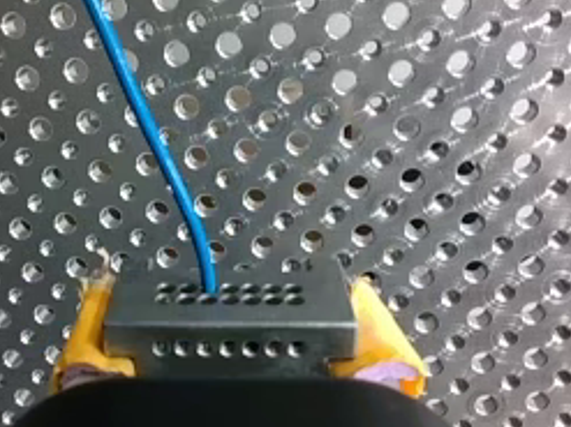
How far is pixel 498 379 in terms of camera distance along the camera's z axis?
0.294m

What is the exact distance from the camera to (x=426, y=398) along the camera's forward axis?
0.299 m

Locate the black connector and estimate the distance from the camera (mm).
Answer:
(230, 315), 114 mm

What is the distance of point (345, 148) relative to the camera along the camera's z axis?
0.871 feet

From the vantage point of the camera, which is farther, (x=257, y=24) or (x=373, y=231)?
(x=373, y=231)

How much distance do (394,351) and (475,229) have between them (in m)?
0.169

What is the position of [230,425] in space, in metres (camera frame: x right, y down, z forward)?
(-0.006, 0.024, 0.078)

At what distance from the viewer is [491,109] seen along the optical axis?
10.19 inches

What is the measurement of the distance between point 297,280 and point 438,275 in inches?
6.56

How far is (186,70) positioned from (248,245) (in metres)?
0.074

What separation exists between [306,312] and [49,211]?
0.634 feet

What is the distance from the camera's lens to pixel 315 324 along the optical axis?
11.3 centimetres

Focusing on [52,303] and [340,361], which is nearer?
[340,361]

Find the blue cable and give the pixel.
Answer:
[132,98]

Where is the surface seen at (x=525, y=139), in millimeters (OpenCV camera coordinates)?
(86, -27, 262)

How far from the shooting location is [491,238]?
0.902 ft

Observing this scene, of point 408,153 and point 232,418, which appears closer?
point 232,418

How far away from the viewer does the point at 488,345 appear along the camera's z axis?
0.290m

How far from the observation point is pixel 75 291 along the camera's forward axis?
0.955 ft
